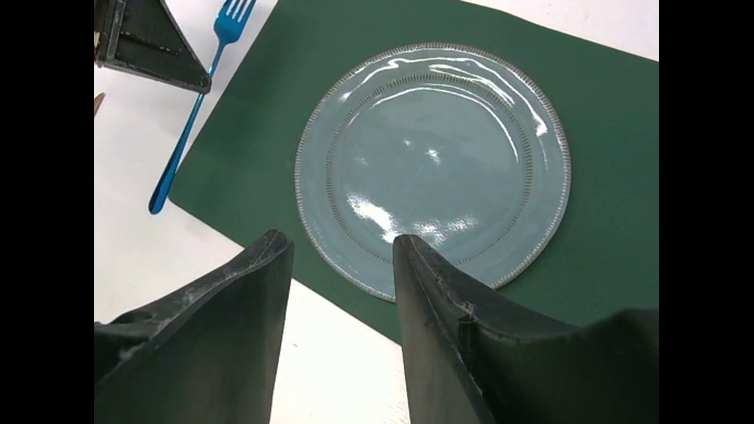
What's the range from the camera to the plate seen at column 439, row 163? 36.1 centimeters.
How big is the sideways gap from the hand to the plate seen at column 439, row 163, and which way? 7.8 centimeters right.
